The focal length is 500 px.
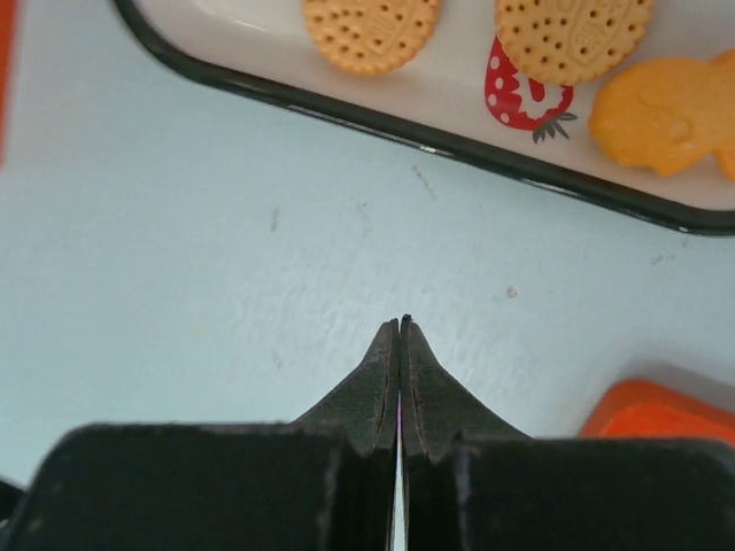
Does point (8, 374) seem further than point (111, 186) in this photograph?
Yes

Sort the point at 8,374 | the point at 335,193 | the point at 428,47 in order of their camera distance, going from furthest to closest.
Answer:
the point at 8,374, the point at 335,193, the point at 428,47

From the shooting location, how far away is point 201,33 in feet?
0.63

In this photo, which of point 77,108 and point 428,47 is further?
point 77,108

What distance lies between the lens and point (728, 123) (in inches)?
5.98

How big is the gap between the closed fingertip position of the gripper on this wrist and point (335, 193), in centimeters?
7.8

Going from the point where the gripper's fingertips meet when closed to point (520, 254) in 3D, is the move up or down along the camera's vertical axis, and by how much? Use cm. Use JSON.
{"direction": "up", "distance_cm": 2.5}

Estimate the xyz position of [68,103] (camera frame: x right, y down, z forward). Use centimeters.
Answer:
(-12.5, -7.2, 21.6)

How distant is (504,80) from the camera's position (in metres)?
0.17

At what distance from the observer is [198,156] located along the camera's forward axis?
212mm

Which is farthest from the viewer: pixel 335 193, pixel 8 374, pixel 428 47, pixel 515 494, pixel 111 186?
pixel 8 374

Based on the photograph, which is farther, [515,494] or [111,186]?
[111,186]

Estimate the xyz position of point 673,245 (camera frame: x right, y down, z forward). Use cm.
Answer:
(11.6, -1.2, 17.8)

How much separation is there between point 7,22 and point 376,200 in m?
0.17

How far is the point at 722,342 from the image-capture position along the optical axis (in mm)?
186

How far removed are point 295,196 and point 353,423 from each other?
5.71 inches

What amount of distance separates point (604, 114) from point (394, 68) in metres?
0.07

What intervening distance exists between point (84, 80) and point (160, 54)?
43mm

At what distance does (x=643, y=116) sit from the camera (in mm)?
153

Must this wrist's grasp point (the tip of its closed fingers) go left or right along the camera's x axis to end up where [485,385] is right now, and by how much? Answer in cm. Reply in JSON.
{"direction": "right", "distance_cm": 4.3}

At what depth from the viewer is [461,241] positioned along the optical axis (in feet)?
0.65

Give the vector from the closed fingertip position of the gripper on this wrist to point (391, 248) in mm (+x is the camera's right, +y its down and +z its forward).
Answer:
(0, -28, 58)

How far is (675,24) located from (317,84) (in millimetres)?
124

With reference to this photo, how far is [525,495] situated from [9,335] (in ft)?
1.06

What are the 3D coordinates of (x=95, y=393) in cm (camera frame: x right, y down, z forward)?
(-14.8, 6.4, 28.1)

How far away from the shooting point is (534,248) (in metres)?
0.19

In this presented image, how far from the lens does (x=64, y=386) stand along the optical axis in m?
0.28
